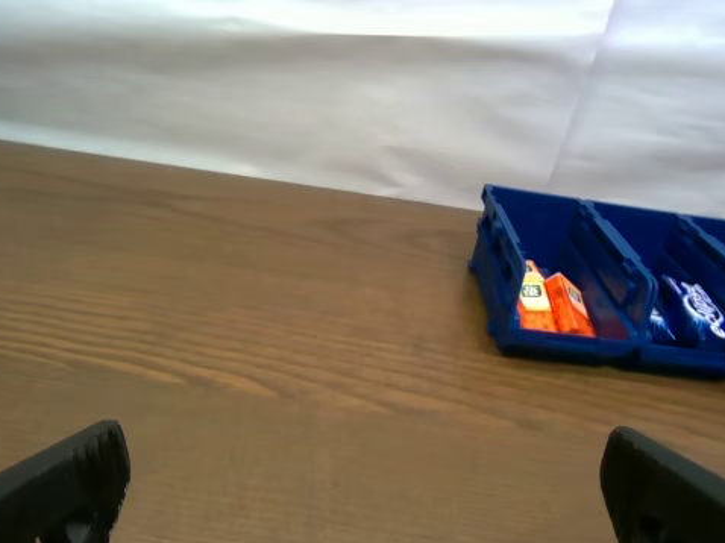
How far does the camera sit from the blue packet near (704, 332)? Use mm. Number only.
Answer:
367
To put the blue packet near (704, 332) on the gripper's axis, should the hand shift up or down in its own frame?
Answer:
down
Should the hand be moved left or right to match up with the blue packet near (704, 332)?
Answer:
right
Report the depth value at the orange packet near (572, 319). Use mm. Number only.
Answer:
386
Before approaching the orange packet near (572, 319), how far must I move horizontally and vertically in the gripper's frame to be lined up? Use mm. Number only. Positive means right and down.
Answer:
+154, +130
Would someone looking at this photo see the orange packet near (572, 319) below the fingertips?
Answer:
no
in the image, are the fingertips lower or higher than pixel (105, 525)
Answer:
higher
